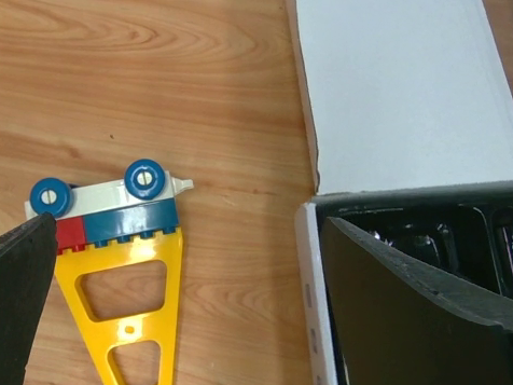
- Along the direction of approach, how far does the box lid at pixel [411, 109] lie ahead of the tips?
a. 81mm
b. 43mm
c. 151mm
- c. 151mm
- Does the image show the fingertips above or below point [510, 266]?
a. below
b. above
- b. above
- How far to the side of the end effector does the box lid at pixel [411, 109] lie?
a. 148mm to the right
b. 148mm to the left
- a. 148mm to the right
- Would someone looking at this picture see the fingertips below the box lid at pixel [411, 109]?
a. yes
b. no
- a. yes
